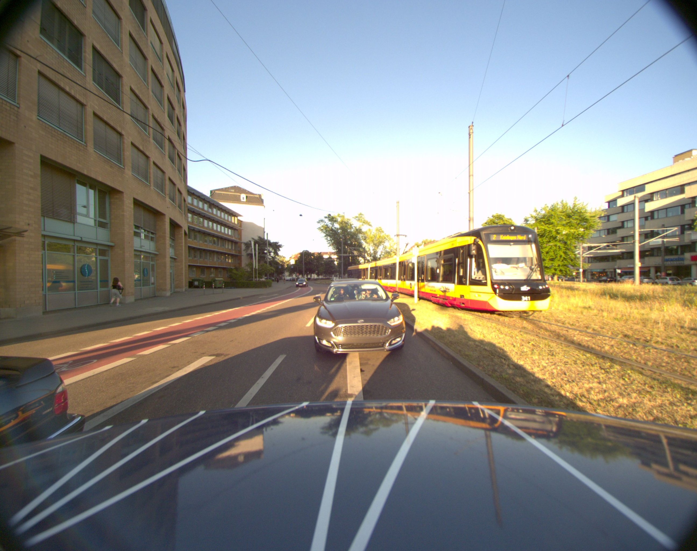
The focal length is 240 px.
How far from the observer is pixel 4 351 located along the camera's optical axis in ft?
21.2

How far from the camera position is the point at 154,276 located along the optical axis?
19.9m

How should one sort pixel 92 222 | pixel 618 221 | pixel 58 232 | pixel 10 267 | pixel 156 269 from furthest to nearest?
pixel 618 221 → pixel 156 269 → pixel 92 222 → pixel 58 232 → pixel 10 267

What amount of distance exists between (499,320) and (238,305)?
1512cm

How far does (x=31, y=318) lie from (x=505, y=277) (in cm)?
1868

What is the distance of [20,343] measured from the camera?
22.8 feet

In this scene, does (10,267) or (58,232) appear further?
(58,232)

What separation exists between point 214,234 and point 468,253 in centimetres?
4905

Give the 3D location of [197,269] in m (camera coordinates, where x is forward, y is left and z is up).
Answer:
(42.85, 26.72, 1.48)

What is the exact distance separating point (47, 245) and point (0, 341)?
658 cm

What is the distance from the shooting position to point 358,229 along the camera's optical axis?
68885mm

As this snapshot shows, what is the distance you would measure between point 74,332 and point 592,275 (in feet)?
360

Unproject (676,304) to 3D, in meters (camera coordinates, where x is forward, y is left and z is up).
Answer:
(10.96, -14.63, -1.18)

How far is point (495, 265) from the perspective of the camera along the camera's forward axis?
413 inches

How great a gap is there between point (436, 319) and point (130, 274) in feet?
59.9

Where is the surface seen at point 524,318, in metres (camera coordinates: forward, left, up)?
(9.52, -6.78, -1.57)

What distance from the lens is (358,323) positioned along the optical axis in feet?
14.5

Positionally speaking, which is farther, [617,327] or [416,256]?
[416,256]

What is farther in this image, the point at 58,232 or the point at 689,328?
the point at 58,232

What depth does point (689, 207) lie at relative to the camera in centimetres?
4314

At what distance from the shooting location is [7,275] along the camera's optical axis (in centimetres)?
941

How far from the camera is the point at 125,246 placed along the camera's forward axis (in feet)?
49.4

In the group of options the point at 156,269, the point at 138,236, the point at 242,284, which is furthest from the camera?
the point at 242,284
